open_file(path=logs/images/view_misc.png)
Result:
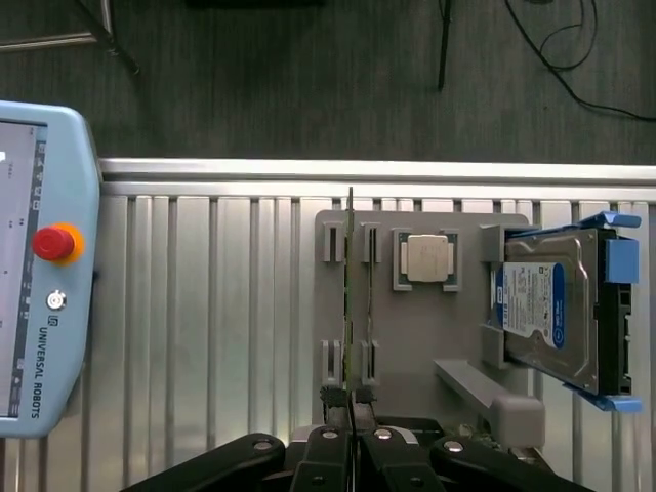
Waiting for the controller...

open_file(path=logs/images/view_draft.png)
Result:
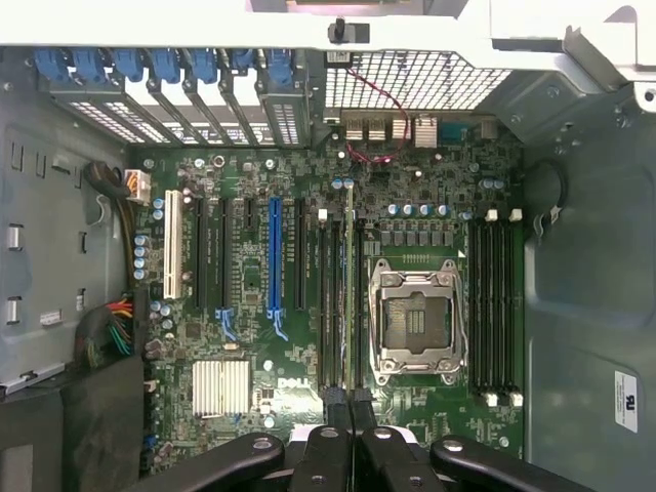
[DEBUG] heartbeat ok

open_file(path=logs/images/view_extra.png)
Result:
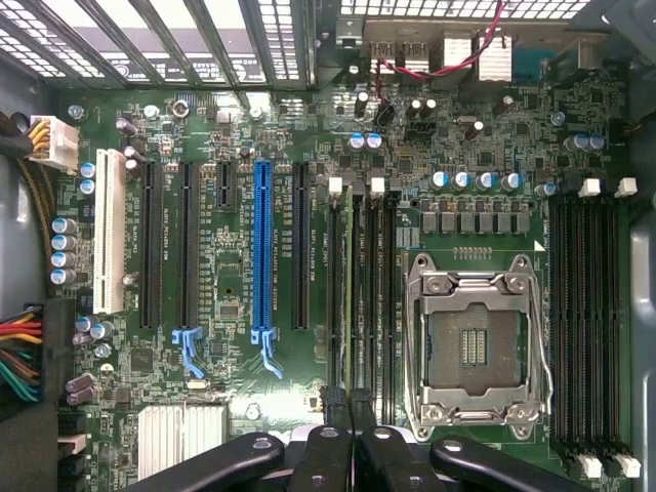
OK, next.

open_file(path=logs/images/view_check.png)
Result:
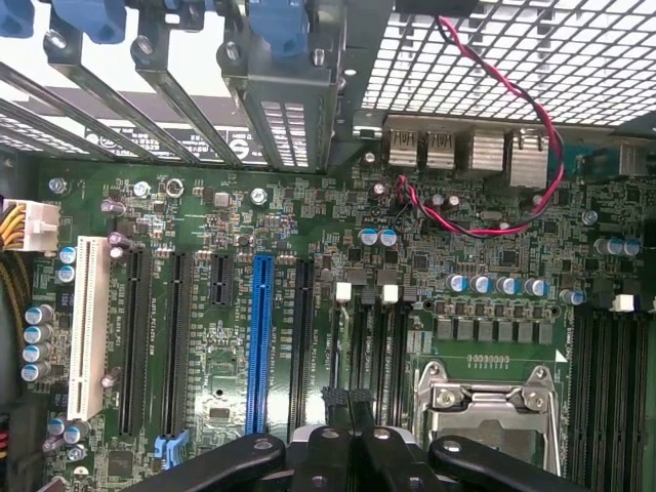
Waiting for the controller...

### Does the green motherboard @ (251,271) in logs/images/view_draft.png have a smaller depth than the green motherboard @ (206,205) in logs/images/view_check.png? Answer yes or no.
no

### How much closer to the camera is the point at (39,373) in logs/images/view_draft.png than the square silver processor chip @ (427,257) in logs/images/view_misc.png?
5.9 inches

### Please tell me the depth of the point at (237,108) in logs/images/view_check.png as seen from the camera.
approximately 4.7 inches

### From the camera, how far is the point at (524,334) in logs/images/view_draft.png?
approximately 13.2 inches

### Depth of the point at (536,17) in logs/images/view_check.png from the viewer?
approximately 3.9 inches

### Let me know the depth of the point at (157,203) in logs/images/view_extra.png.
approximately 8.7 inches

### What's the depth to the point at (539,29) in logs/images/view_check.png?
approximately 4.1 inches

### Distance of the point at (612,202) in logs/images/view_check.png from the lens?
approximately 8.4 inches

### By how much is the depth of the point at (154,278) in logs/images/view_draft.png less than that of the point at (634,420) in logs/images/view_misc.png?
2.7 inches

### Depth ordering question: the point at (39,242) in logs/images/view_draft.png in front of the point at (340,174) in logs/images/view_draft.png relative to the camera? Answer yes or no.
yes

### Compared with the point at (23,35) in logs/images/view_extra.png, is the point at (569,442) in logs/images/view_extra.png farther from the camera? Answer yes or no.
yes

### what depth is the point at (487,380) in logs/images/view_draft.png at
approximately 13.0 inches

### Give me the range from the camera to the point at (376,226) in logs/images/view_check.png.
approximately 8.2 inches

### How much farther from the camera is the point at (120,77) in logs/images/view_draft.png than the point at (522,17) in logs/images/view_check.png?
4.9 inches

